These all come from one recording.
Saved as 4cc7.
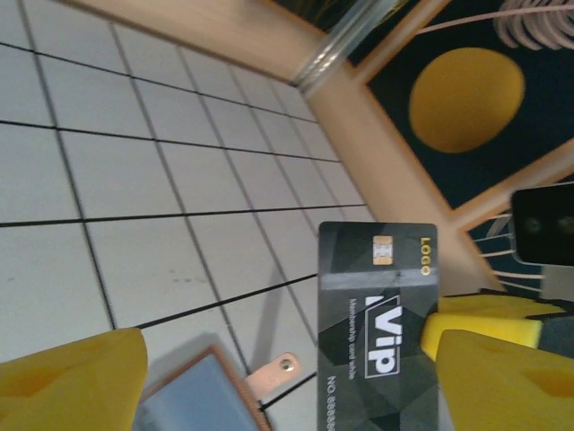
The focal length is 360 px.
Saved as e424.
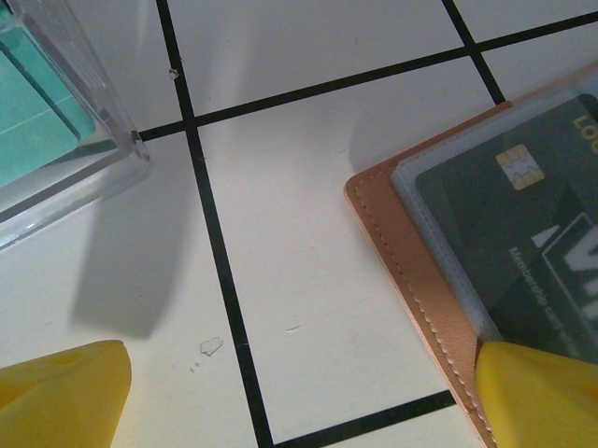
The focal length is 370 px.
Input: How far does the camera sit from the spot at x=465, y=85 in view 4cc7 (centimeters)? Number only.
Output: 60.6
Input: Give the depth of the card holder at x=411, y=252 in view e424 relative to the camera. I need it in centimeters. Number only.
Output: 10.3
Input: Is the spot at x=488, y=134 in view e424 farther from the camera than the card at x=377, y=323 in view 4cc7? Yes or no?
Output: no
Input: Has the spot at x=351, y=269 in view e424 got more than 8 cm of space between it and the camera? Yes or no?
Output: yes
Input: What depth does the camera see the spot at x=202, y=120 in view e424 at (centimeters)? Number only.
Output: 12.1
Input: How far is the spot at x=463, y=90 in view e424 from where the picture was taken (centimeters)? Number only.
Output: 12.2
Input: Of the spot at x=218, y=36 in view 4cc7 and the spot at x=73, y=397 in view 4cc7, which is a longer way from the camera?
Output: spot at x=218, y=36 in view 4cc7
